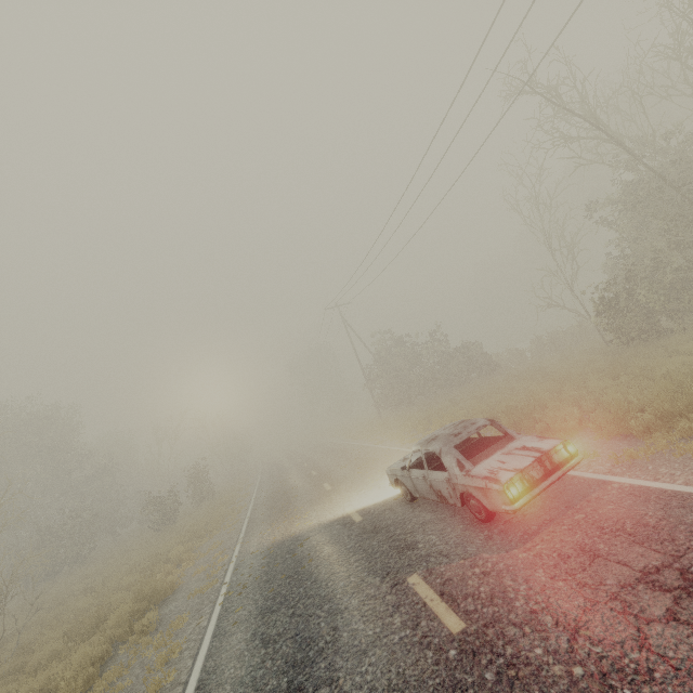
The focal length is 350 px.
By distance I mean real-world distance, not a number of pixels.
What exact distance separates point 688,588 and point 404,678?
2.86m

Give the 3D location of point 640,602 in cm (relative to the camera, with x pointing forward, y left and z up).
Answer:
(327, -278, -242)

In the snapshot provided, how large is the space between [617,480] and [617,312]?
34.2 ft

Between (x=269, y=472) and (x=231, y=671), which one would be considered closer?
(x=231, y=671)

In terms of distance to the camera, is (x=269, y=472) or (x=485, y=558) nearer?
(x=485, y=558)

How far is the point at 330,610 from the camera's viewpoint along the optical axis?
17.8ft

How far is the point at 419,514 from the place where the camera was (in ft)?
24.3

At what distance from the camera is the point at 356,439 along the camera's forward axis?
26875 mm

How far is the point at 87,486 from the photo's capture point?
98.9 ft

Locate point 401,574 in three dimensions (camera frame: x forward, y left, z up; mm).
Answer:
(5488, -866, -3610)

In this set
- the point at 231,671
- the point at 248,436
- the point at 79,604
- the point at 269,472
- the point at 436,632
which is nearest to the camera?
the point at 436,632

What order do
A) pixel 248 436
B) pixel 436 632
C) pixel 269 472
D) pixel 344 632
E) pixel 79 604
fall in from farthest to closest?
1. pixel 248 436
2. pixel 269 472
3. pixel 79 604
4. pixel 344 632
5. pixel 436 632

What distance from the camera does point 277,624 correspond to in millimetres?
5789

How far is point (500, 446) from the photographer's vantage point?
6371mm

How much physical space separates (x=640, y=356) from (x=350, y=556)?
12.2m

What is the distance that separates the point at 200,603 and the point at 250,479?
2663 cm

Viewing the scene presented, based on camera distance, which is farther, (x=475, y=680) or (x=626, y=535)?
(x=626, y=535)

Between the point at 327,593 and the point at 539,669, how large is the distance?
3793 millimetres

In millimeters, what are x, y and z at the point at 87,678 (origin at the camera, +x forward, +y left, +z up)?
(7188, 5379, -6884)

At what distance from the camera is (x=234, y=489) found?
93.0 feet

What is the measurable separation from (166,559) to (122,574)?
2.17m
